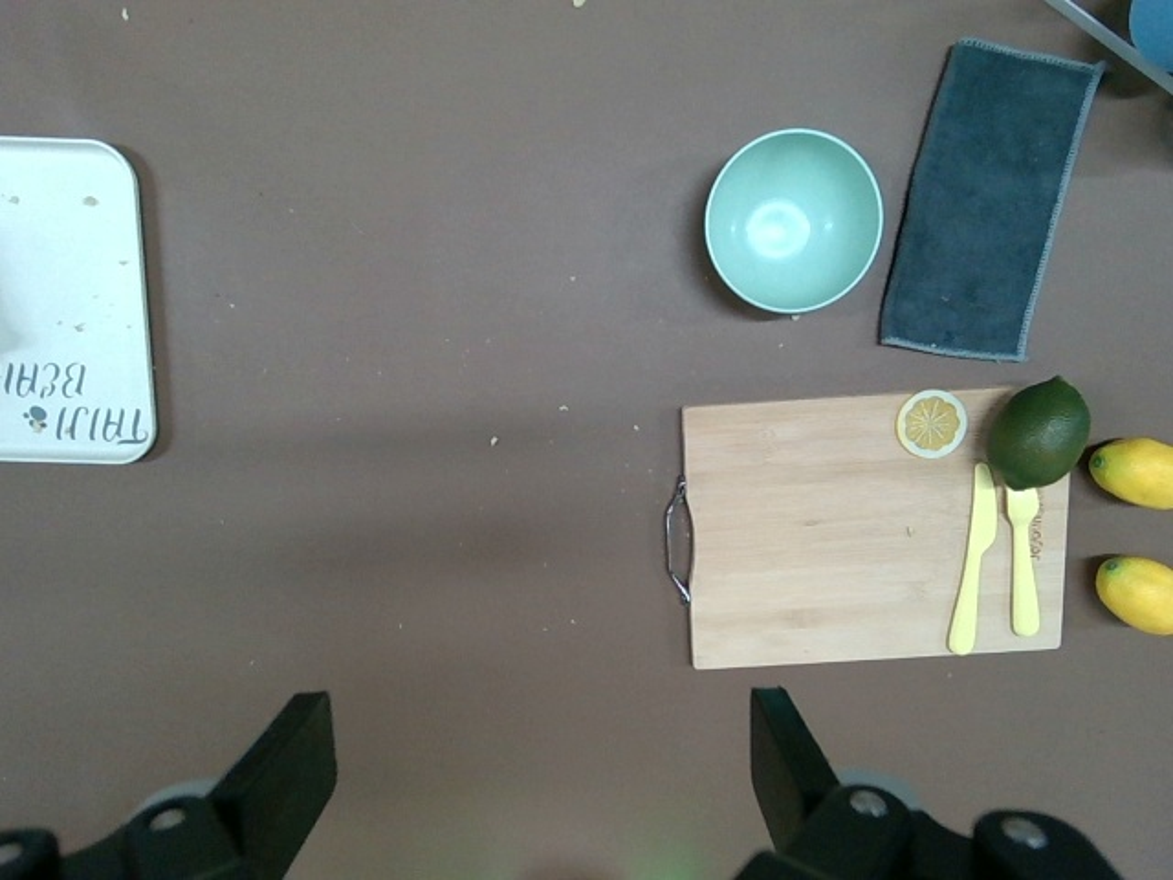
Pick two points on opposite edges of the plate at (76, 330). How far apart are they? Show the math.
True size ≈ 26.9 cm
Edges: (77, 140), (77, 462)
Size in the image = 462 - 140 = 322 px
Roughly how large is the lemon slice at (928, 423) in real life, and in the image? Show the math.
True size ≈ 5.9 cm
Edges: (897, 423), (966, 423)
Size in the image = 966 - 897 = 69 px
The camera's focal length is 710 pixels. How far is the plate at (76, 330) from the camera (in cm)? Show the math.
Depth = focal length * true size / size in the image = 710 * 26.9 / 322 = 59.3 cm
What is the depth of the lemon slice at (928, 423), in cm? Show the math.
Depth = focal length * true size / size in the image = 710 * 5.9 / 69 = 60.7 cm
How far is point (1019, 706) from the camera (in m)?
0.646
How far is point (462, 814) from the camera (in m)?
0.674
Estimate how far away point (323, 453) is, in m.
0.615
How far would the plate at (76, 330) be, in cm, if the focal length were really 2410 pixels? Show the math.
Depth = focal length * true size / size in the image = 2410 * 26.9 / 322 = 201.3 cm
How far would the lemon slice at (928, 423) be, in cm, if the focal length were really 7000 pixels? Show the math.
Depth = focal length * true size / size in the image = 7000 * 5.9 / 69 = 598.6 cm
